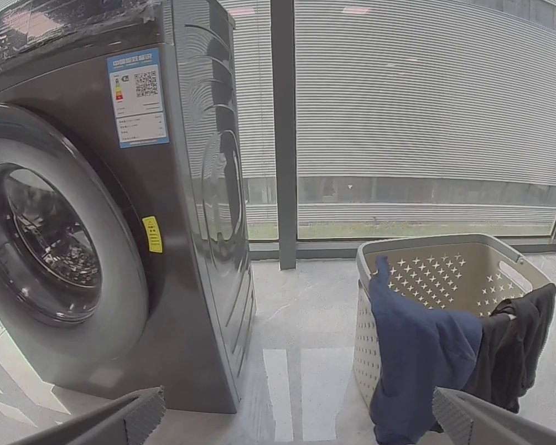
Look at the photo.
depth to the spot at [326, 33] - 93 centimeters
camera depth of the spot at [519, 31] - 84 centimeters
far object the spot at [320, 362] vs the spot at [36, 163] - The spot at [320, 362]
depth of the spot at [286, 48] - 84 centimeters
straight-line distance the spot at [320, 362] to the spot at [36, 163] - 75 centimeters
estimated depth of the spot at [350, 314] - 89 centimeters
